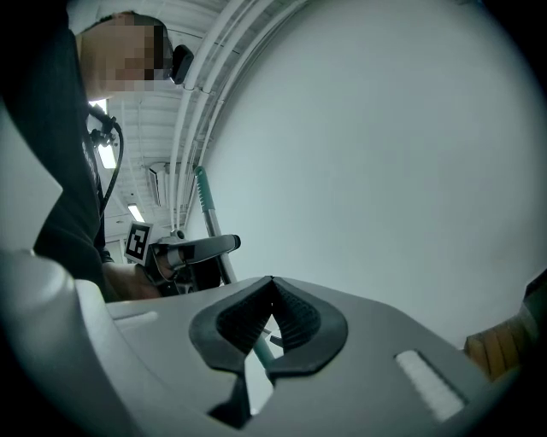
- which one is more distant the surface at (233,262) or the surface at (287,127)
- the surface at (233,262)
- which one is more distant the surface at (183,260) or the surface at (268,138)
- the surface at (268,138)
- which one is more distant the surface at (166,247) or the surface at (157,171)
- the surface at (157,171)
